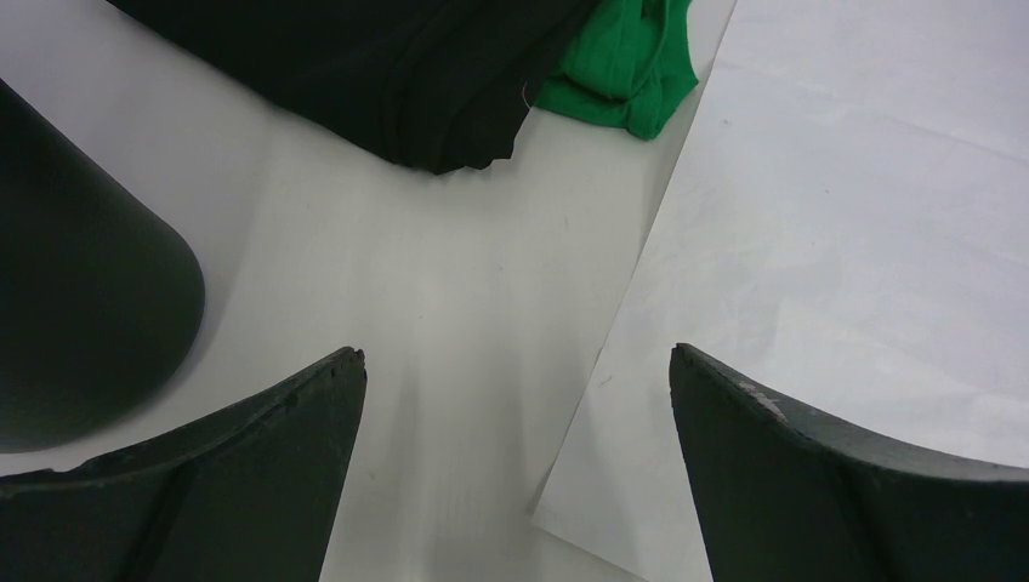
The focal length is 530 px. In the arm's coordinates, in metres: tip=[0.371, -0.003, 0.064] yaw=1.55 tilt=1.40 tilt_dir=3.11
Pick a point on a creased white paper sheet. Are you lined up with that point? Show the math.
Creased white paper sheet: pixel (834, 266)
Where the gripper would land, going straight down: (515, 411)
Error right in the picture ≈ 0.139 m
Error up in the picture ≈ 0.063 m
Picture right, in the arm's axes = (cos(yaw), sin(yaw)) = (cos(1.55), sin(1.55)) = (0.021, 1.000)
Picture up, in the arm's axes = (-sin(yaw), cos(yaw)) = (-1.000, 0.021)
Move = error right · picture right + error up · picture up = 0.139 · (0.021, 1.000) + 0.063 · (-1.000, 0.021) = (-0.060, 0.140) m
Target = tip + move = (0.371, -0.003) + (-0.060, 0.140) = (0.311, 0.137) m
Distance to move = √((-0.060)² + 0.140²) = 0.152 m
Lined up (within 0.02 m)? 0.152 ≥ 0.02, so no
